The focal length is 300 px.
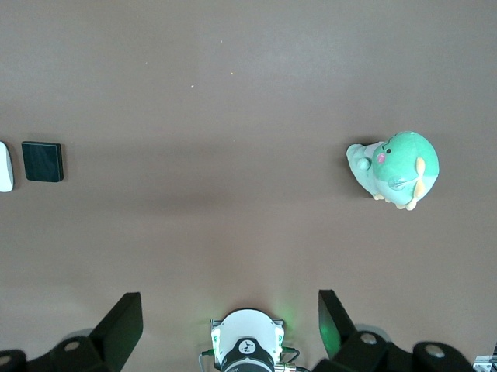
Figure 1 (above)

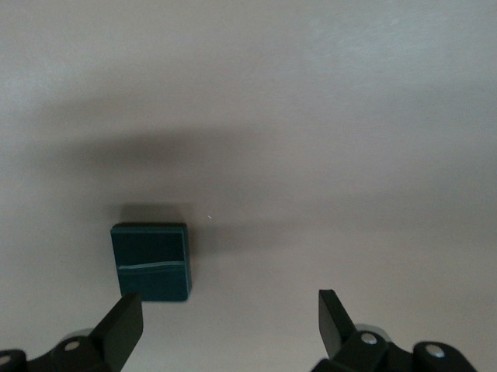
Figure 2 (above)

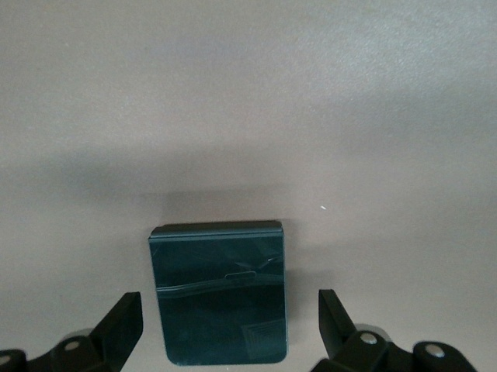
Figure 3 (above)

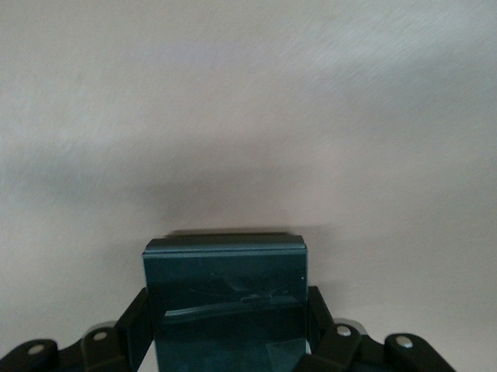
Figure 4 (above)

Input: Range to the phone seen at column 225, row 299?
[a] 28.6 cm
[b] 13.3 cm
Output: [b]
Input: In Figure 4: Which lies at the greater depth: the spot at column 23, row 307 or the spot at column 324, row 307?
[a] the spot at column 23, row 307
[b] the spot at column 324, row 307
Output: [a]
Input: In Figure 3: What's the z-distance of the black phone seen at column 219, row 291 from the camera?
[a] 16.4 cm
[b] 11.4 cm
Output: [a]
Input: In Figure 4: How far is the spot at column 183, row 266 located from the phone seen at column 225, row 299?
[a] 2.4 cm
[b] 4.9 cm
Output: [a]
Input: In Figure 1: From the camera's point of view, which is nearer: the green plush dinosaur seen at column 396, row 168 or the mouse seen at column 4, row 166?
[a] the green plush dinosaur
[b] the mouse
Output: [a]
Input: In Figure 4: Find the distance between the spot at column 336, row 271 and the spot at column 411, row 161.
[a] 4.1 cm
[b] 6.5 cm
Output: [b]
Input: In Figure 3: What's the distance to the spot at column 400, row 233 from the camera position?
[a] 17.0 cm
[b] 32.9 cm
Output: [a]
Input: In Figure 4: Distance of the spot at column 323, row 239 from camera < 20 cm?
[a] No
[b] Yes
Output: [b]
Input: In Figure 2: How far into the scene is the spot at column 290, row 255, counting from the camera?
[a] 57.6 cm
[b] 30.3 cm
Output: [b]
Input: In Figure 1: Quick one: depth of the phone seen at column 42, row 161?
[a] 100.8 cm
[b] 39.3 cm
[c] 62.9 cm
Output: [c]
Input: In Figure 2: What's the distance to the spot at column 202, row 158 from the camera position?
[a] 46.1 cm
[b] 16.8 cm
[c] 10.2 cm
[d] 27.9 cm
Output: [d]
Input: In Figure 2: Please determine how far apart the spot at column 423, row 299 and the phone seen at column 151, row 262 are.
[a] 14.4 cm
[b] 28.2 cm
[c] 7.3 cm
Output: [b]
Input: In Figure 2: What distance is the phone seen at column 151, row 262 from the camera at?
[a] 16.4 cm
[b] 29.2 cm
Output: [b]
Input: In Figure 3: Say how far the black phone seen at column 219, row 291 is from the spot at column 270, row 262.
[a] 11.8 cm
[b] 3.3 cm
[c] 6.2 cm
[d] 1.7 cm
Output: [b]
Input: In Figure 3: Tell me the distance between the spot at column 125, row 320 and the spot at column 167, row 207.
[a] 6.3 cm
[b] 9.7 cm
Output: [a]
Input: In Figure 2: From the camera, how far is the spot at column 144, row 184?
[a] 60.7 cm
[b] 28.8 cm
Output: [b]
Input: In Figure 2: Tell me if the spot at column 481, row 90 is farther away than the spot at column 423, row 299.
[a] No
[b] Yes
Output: [a]
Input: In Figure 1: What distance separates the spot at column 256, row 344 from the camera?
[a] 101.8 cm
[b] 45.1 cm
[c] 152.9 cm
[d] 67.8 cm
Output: [d]
